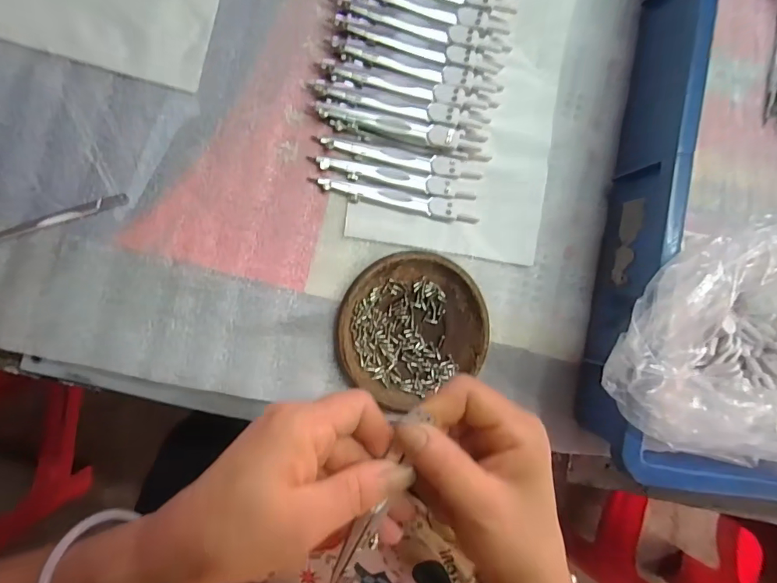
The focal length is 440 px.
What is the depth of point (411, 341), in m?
0.32
